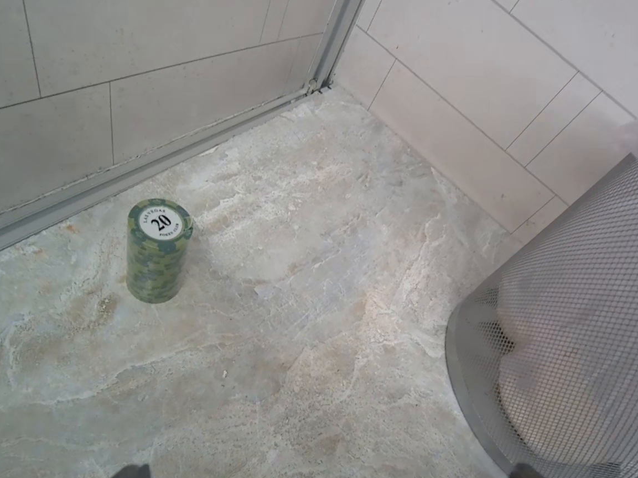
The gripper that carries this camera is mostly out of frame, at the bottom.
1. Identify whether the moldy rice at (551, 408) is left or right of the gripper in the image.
Right.
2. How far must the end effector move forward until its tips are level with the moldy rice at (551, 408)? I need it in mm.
175 millimetres.
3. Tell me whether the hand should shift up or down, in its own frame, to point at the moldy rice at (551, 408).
Down.
